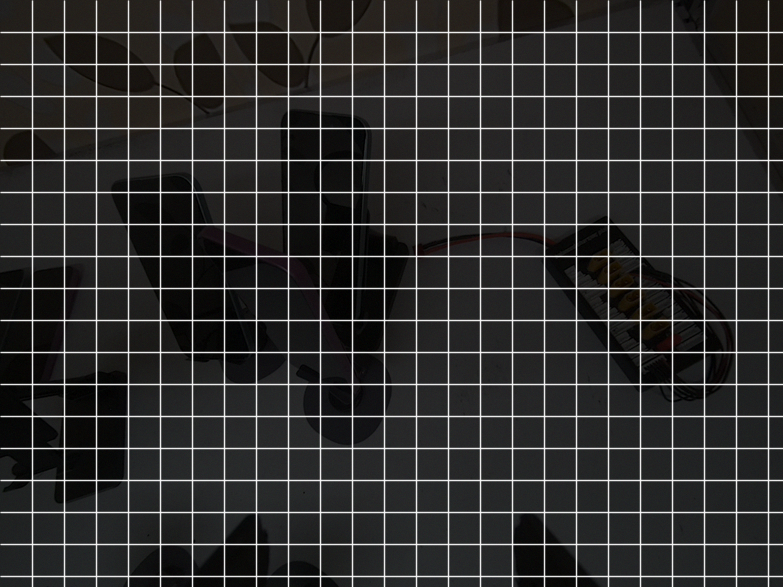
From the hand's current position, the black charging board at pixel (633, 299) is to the right.
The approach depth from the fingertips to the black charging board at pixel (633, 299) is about 23.1 centimetres.
